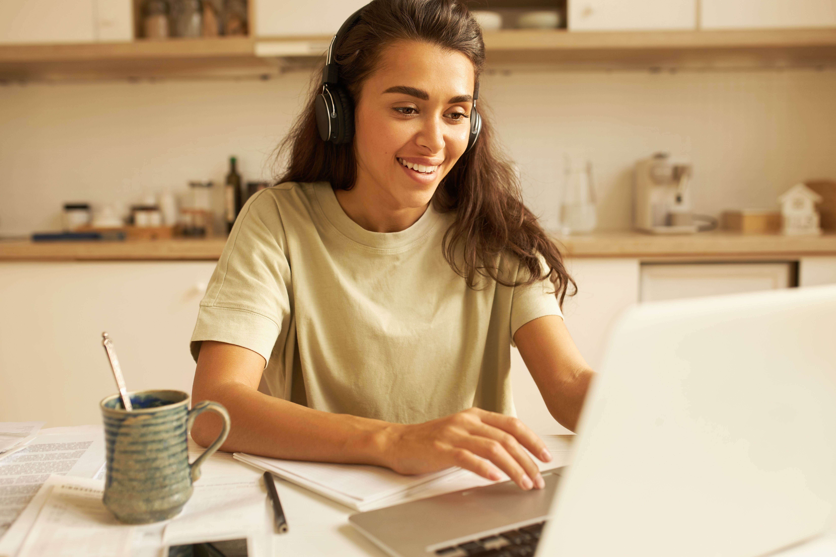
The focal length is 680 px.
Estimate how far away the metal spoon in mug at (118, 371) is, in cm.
66.1
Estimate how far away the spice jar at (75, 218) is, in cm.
271.3
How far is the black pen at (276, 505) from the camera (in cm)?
66.7
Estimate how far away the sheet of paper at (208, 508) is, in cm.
65.4
